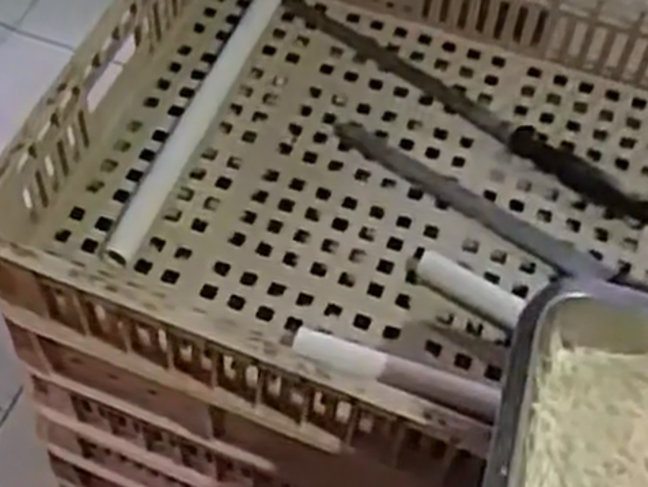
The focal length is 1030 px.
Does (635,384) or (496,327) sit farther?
(496,327)

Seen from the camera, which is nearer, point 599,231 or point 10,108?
point 599,231

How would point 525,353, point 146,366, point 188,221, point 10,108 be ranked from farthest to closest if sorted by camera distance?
point 10,108
point 188,221
point 146,366
point 525,353

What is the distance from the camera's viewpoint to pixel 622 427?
1.928ft

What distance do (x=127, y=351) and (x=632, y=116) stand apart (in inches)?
18.35

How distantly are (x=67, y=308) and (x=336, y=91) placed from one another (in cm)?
30.6

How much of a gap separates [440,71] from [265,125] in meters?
0.17

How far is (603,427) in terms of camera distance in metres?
0.59

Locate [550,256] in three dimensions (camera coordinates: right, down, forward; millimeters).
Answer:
(172, 10, 799)

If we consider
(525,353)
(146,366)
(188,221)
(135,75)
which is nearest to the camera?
(525,353)

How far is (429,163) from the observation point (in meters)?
0.84

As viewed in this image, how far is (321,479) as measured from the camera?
0.74 metres

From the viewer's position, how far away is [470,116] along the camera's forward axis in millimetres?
873

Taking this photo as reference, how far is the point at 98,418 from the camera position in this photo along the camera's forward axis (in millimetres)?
843

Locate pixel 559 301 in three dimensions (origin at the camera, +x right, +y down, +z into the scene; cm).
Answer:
(13.4, 3.3, 60.1)

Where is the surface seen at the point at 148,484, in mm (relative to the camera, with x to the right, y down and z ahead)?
(-157, 216, 923)

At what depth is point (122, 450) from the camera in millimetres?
866

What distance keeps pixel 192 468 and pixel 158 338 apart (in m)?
0.18

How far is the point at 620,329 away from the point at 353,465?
0.20 meters

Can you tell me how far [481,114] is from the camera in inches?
34.43

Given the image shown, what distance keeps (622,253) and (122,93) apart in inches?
16.48

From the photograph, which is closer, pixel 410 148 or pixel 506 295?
pixel 506 295

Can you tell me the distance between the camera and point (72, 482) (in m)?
0.99
